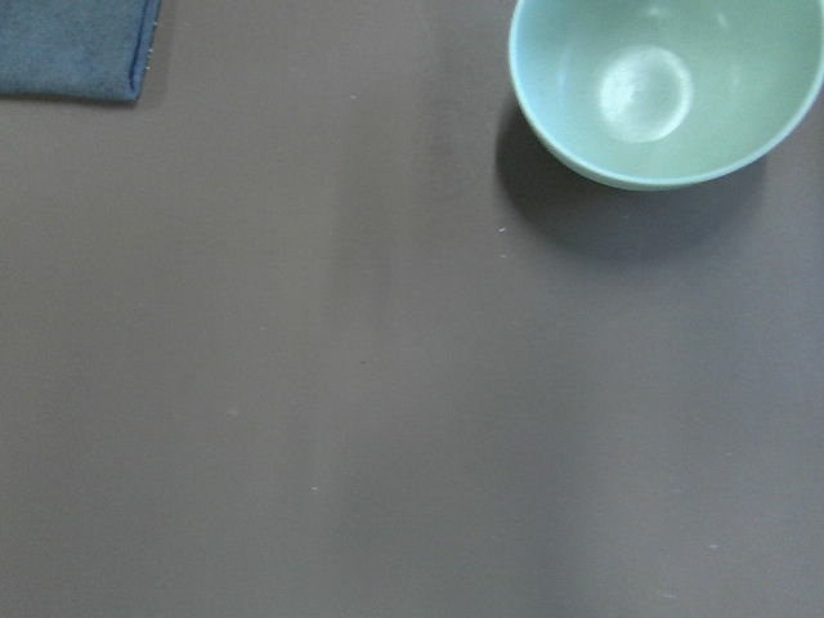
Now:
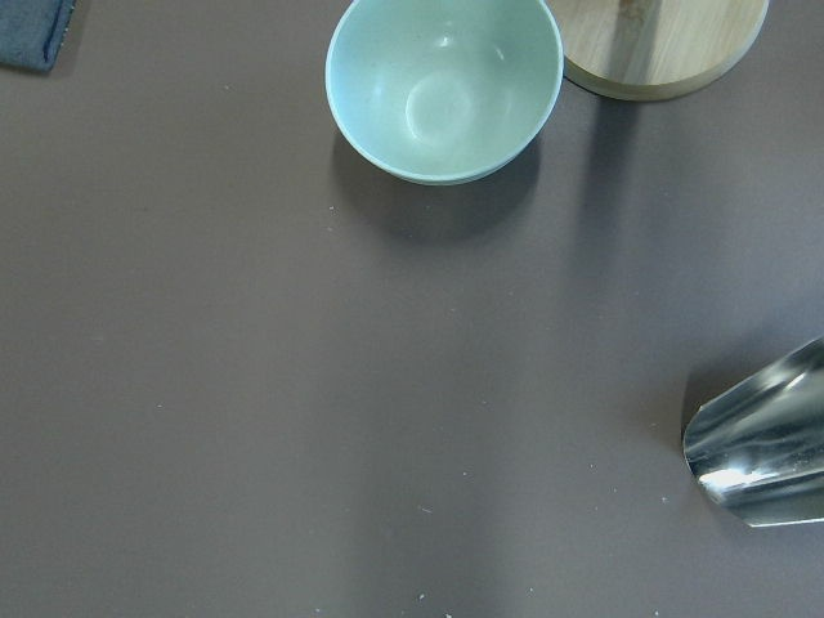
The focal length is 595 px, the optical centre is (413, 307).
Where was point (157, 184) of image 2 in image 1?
[281, 221]
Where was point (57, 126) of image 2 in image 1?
[153, 165]
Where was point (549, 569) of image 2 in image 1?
out of view
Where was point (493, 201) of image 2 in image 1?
[708, 202]
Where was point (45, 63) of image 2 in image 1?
[132, 92]
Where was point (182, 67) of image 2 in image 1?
[294, 80]
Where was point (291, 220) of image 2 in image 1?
[451, 249]
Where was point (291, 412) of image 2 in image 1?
[481, 484]
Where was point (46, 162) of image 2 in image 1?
[146, 208]
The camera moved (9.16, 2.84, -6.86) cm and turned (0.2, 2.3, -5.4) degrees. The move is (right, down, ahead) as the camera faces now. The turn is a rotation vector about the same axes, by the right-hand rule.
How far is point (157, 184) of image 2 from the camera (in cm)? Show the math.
In image 1: (281, 221)
Lens distortion: small
With the camera's turn undone = (281, 221) rotated by (-0.2, -2.3, 5.4) degrees = (265, 209)
Disparity in x = 265 - 157 = 108 px
Pixels from centre = 265 - 413 = -148 px
Depth = (focal length × move right - pixels from centre × move ahead) / disparity = (595 × 9.16 - (-148) × (-6.86)) / 108 = (5450.2 - 1015.28) / 108 = 4434.92 / 108 = 41.1 cm
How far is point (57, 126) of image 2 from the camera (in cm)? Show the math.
In image 1: (153, 165)
Lens distortion: small
With the camera's turn undone = (153, 165) rotated by (-0.2, -2.3, 5.4) degrees = (139, 139)
Disparity in x = 139 - 57 = 82 px
Pixels from centre = 139 - 413 = -274 px
Depth = (focal length × move right - pixels from centre × move ahead) / disparity = (595 × 9.16 - (-274) × (-6.86)) / 82 = (5450.2 - 1879.64) / 82 = 3570.56 / 82 = 43.5 cm
